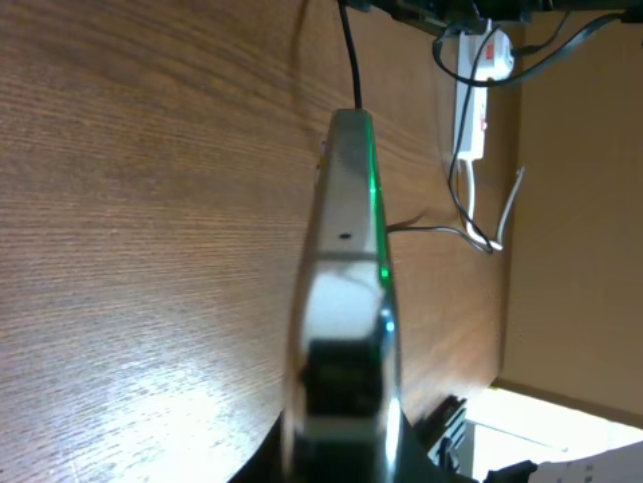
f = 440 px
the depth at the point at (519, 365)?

around 87.2cm

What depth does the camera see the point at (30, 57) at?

around 17.1cm

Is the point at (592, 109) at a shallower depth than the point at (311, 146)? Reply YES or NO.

NO

